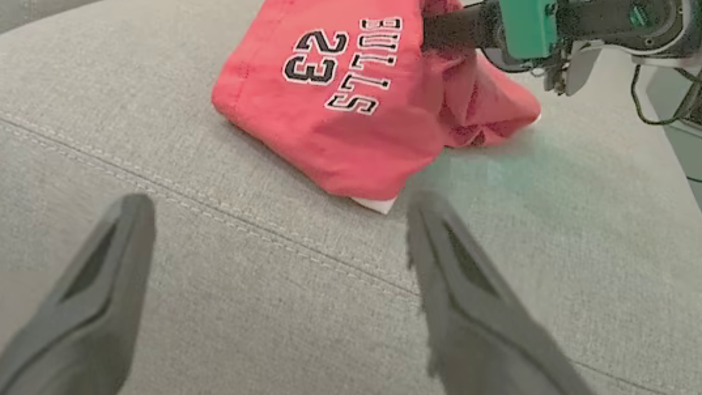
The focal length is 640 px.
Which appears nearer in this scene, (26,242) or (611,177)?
(26,242)

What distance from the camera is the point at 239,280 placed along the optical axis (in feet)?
1.08

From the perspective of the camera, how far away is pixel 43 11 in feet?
2.09

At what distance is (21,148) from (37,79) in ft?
0.18

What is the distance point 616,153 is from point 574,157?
0.176 feet

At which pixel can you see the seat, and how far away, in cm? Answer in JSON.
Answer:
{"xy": [249, 311], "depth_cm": 32.8}

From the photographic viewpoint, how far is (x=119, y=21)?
452 mm

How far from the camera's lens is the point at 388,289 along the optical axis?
32.7 centimetres

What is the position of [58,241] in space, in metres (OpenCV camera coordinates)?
(-0.162, 0.024, 0.344)

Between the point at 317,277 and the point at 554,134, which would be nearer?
the point at 317,277

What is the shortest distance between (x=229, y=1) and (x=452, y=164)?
25.9 centimetres

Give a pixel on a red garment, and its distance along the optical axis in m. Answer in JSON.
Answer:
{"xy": [367, 92], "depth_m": 0.328}

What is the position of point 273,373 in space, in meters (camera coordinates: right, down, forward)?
(-0.040, 0.089, 0.333)

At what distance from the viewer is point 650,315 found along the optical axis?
0.36 meters

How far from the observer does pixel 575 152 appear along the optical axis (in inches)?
18.50

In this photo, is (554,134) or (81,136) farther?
(554,134)

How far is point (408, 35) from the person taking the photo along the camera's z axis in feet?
1.09

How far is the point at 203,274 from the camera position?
13.02 inches

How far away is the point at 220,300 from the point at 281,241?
44mm
